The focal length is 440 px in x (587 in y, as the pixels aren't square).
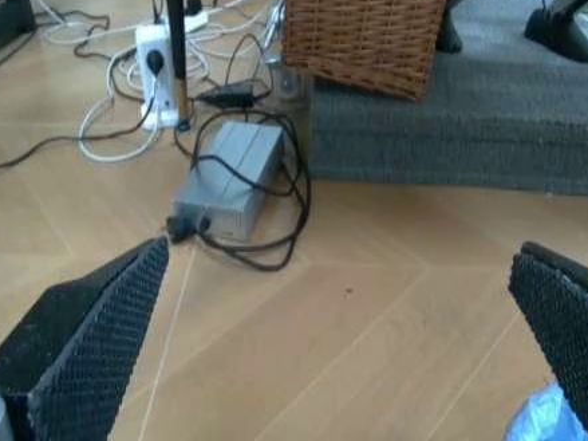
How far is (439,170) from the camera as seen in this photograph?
86.0cm

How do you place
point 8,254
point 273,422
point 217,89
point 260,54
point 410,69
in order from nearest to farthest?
point 273,422 → point 8,254 → point 410,69 → point 217,89 → point 260,54

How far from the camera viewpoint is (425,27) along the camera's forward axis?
0.81 m

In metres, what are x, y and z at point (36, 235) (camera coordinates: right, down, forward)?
(-0.454, 0.020, 0.767)

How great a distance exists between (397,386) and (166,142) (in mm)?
679

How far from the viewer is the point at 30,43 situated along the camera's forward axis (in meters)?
1.48

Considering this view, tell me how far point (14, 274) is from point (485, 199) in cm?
84.4

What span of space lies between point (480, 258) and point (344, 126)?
30.8 centimetres

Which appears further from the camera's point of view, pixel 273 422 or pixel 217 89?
pixel 217 89

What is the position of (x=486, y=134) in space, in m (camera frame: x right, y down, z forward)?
(0.368, -0.122, 0.823)

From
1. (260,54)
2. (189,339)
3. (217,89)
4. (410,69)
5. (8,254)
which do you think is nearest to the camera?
(189,339)

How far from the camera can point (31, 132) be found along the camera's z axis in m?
1.04

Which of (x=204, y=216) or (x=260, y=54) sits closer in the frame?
(x=204, y=216)

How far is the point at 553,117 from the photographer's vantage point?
814mm

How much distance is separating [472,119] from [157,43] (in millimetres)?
682

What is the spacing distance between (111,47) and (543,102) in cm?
126.6

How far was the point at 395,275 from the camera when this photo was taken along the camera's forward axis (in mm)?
696

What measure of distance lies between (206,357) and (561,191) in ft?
2.39

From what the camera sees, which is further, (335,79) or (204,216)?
(335,79)

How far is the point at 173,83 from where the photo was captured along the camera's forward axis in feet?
3.36

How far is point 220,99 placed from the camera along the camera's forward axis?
3.677 feet

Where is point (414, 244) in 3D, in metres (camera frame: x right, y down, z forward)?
(0.209, 0.032, 0.748)

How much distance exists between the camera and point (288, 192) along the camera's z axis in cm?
84.9
